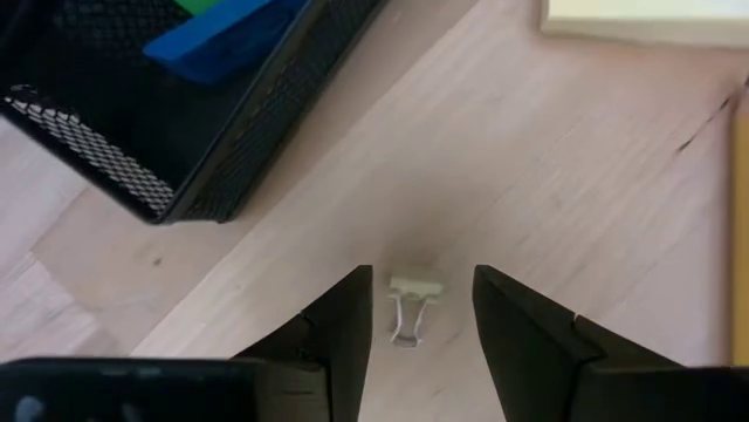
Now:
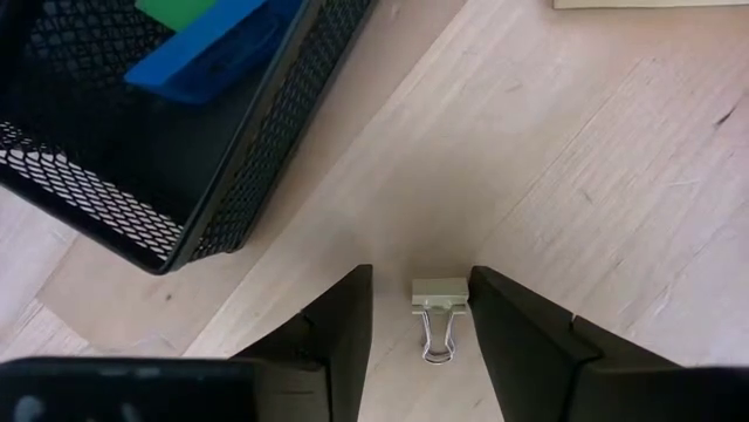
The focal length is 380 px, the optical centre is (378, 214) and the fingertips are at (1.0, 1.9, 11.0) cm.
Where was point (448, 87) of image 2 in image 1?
[439, 90]
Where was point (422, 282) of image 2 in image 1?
[402, 269]
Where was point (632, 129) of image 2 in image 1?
[601, 147]
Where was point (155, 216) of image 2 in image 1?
[154, 180]
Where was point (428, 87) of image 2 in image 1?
[421, 88]
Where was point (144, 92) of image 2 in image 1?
[158, 66]
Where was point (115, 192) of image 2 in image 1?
[120, 155]
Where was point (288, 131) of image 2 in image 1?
[286, 114]
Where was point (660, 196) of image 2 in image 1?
[623, 210]
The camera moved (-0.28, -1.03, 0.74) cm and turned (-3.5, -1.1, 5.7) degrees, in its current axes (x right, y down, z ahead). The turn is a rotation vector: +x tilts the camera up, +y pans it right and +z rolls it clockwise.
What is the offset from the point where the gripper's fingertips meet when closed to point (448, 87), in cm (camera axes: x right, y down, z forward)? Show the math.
Match in image 1: (439, 90)
Lens distortion: small
With the camera's turn undone = (439, 90) rotated by (3.5, 1.1, -5.7) degrees = (434, 57)
Disparity in y = 57 - 87 = -30 px
Pixels from centre = 57 - 214 = -157 px
Depth = (focal length * move down - pixels from centre * move ahead) / disparity = (380 * (-1.03) - (-157) * 0.74) / (-30) = (-391.4 - (-116.18)) / (-30) = -275.22 / (-30) = 9.2 cm
Right of the camera = (x - centre x) * depth / focal length = (448 - 378) * 9.2 / 380 = 1.7 cm
Down from the camera = (y - centre y) * depth / focal length = (87 - 214) * 9.2 / 380 = -3.1 cm
From the fingertips = (right, down, depth) - fingertips = (1.7, -3.1, 9.2) - (1.0, 1.9, 11.0) = (0.7, -5.0, -1.8) cm
Would the fingertips close on that exact spot? no
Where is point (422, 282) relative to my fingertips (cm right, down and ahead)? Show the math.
Match in image 1: (402, 269)
Lens distortion: small
With the camera's turn undone = (402, 269) rotated by (3.5, 1.1, -5.7) degrees = (413, 243)
Disparity in y = 243 - 282 = -39 px
Pixels from centre = 243 - 214 = 29 px
Depth = (focal length * move down - pixels from centre * move ahead) / disparity = (380 * (-1.03) - 29 * 0.74) / (-39) = (-391.4 - 21.46) / (-39) = -412.86 / (-39) = 10.6 cm
Right of the camera = (x - centre x) * depth / focal length = (422 - 378) * 10.6 / 380 = 1.2 cm
Down from the camera = (y - centre y) * depth / focal length = (282 - 214) * 10.6 / 380 = 1.9 cm
From the fingertips = (right, down, depth) - fingertips = (1.2, 1.9, 10.6) - (1.0, 1.9, 11.0) = (0.2, 0.0, -0.4) cm
Would the fingertips close on that exact spot? yes
